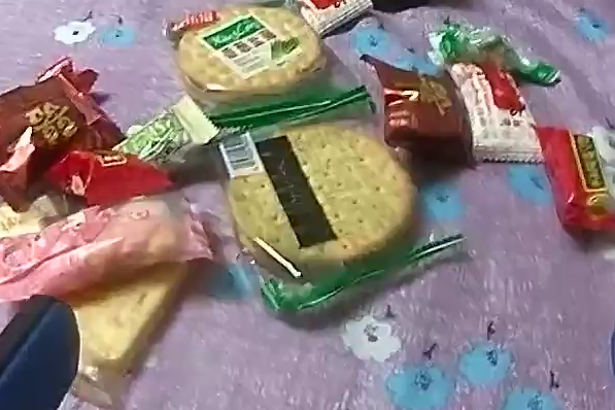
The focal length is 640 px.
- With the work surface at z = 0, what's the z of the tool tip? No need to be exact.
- Around 0.09 m
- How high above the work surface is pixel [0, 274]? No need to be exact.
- Around 0.02 m
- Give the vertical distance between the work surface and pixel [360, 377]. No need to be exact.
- Around 0.00 m
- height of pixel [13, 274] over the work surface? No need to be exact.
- Around 0.02 m
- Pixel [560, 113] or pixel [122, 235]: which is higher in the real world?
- Pixel [122, 235]
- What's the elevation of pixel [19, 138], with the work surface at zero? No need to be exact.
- Around 0.02 m
